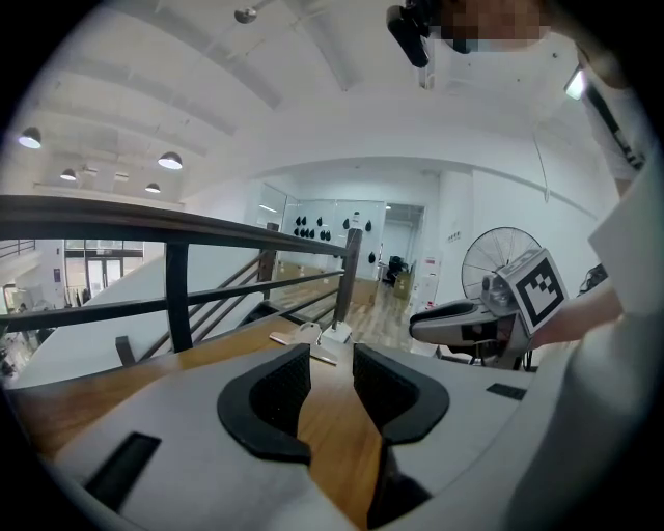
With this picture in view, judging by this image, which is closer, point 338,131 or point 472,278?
point 472,278

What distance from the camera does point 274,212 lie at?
152.18 inches

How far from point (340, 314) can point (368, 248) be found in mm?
2288

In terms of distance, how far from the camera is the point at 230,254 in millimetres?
1926

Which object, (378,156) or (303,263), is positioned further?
(303,263)

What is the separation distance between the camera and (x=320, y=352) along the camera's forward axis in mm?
351

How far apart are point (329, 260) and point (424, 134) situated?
3.25 metres

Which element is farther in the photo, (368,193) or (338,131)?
(368,193)

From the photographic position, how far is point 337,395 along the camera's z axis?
23.7 cm

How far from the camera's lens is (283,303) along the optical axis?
2.67 metres

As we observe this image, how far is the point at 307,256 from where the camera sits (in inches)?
165.81

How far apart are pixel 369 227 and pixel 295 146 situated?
94.79 inches

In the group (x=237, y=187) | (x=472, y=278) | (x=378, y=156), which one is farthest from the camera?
(x=237, y=187)

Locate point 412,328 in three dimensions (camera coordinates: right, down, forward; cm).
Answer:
(10.4, 8.0, 18.1)

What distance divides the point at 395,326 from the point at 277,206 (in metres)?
3.94

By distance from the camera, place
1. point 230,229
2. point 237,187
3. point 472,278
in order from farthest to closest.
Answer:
1. point 237,187
2. point 472,278
3. point 230,229

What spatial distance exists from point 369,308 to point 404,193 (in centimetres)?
273.3

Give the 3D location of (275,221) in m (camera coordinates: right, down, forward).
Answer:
(-1.528, -1.226, 3.963)

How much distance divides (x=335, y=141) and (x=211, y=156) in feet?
13.37

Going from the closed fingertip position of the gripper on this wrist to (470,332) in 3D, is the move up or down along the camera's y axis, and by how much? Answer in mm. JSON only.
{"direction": "down", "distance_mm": 20}

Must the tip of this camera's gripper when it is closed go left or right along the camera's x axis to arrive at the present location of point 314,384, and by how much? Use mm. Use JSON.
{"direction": "left", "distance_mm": 42}

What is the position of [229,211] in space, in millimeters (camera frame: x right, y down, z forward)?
(-2282, -1248, 3004)

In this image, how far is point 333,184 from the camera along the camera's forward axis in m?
3.90

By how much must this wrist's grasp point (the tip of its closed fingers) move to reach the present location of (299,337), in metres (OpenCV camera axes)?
(-0.093, 0.129, 0.267)

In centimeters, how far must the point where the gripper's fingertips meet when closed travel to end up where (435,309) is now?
17.6

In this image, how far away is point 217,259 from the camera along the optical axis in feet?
5.71

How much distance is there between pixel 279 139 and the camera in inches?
85.98
